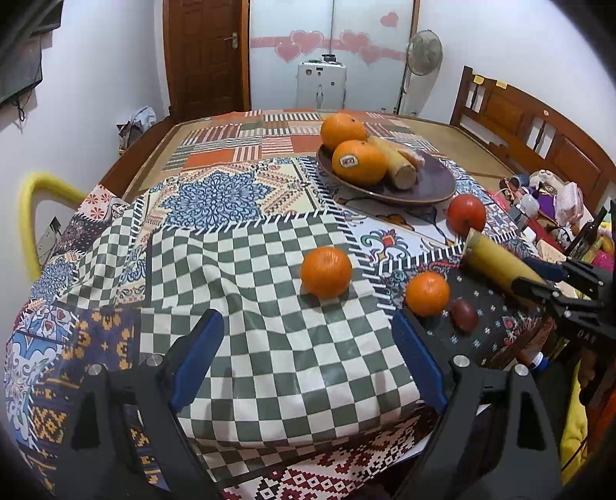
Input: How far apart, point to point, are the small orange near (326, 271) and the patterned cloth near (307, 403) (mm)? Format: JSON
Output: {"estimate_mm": 87}
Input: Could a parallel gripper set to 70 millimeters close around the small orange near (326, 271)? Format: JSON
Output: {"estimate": true}
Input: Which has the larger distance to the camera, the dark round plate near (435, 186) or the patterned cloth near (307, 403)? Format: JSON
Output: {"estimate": "dark round plate"}
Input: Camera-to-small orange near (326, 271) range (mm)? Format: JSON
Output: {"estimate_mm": 157}
